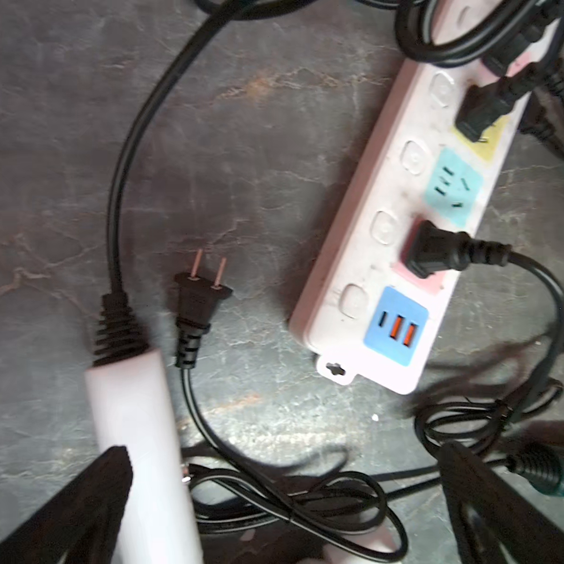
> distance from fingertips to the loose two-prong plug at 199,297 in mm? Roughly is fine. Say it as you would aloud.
eighty-seven millimetres
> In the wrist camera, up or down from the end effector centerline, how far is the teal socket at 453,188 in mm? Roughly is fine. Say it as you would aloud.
up by forty-nine millimetres
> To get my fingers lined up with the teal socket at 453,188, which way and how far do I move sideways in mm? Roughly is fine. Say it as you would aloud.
right by one hundred millimetres
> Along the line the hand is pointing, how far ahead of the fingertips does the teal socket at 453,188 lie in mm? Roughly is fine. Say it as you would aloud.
one hundred twenty-seven millimetres
